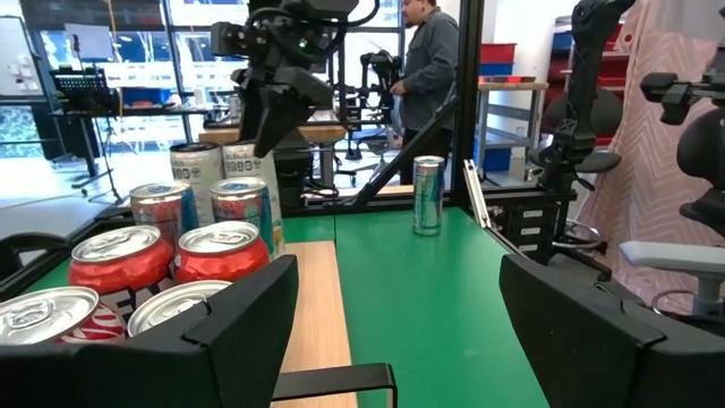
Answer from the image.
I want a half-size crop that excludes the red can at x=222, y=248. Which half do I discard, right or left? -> Left
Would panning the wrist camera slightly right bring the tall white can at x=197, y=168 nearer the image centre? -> No
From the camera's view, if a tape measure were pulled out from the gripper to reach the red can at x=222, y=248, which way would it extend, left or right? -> Left
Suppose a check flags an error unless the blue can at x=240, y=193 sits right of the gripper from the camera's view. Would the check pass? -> No
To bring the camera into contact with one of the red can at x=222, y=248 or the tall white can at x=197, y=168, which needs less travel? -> The red can
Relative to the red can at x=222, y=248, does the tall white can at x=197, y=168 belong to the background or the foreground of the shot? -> The background
